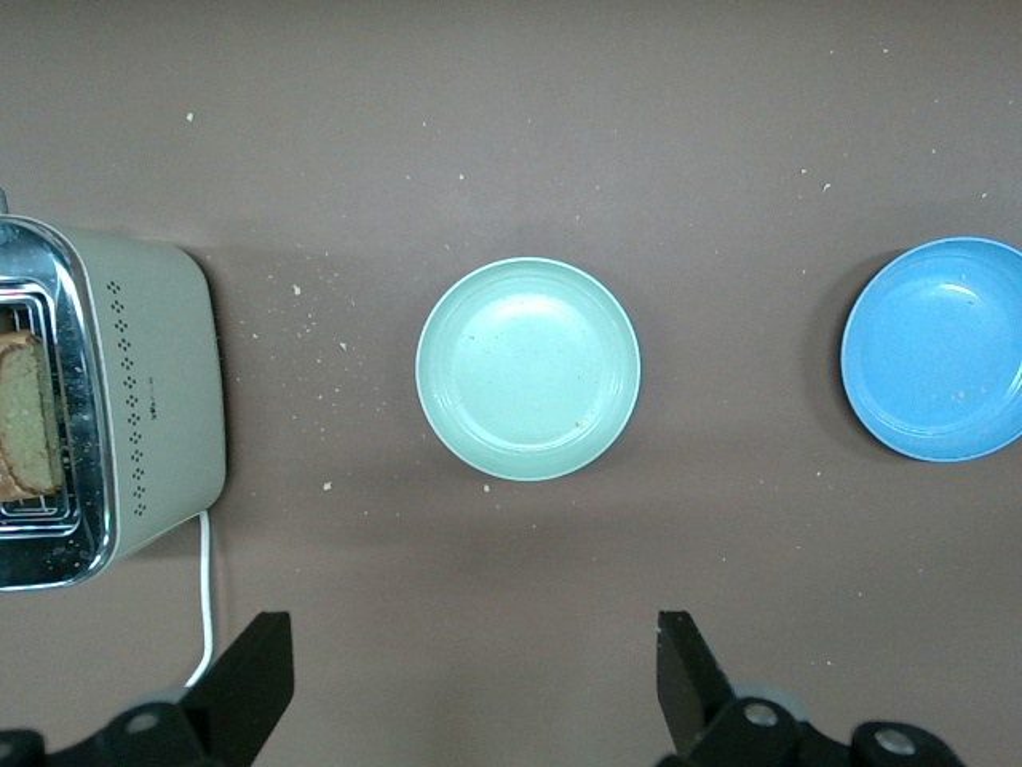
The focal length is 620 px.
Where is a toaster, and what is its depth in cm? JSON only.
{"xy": [118, 310], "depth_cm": 42.5}
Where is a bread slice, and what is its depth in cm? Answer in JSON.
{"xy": [29, 446], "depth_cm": 38.5}
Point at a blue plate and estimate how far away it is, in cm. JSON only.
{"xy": [931, 350], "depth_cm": 55.7}
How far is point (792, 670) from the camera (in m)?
0.604
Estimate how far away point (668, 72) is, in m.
0.538
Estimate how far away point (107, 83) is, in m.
0.545
